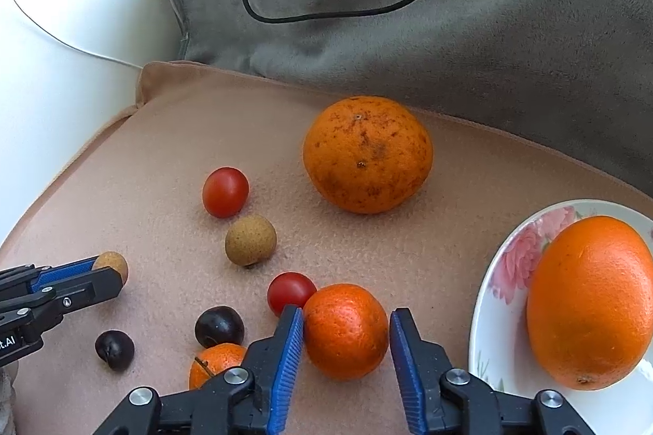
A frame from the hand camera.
[request] Judging by the image, how wide do you think the speckled orange at column 368, row 154 is (inches)? A rough figure will do.
[reply] 3 inches
[request] Distance between the speckled orange at column 368, row 154 and the big orange at column 593, row 302 please
A: 2 inches B: 1 inch C: 5 inches
[reply] C
[request] Need depth of the speckled orange at column 368, row 154 from the camera.
A: 18 inches B: 11 inches C: 6 inches
[reply] C
[request] How far does the camera sit from the big orange at column 593, row 302 (inches)? A rough figure will do.
[reply] 3 inches
